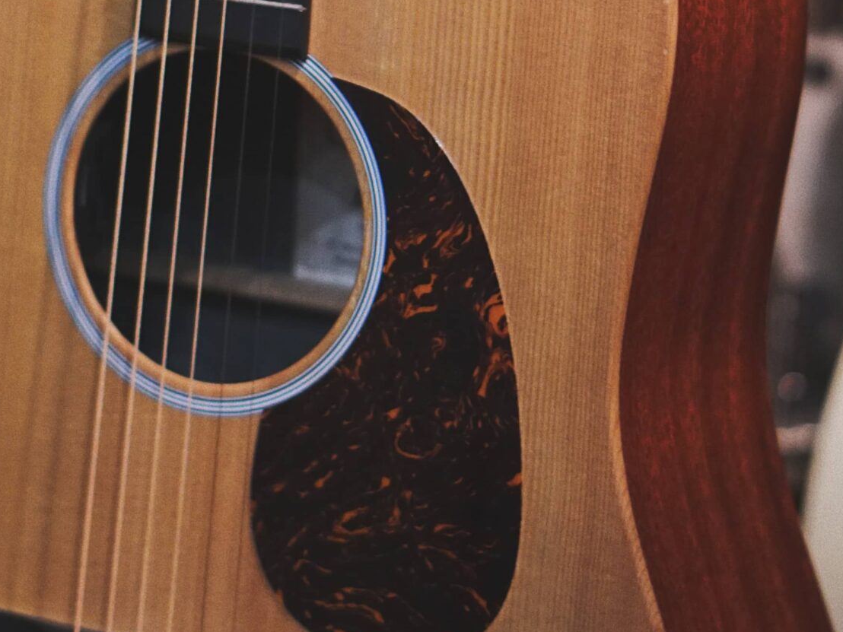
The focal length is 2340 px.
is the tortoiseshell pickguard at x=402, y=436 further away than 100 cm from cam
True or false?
False
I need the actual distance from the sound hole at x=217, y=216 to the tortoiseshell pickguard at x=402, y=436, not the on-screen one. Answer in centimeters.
About 9.7 cm
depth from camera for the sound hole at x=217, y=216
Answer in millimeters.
About 755 mm
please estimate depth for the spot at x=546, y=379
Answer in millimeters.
About 701 mm
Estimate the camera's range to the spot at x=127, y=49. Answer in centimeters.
About 74.6 cm
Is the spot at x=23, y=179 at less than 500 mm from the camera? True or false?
False
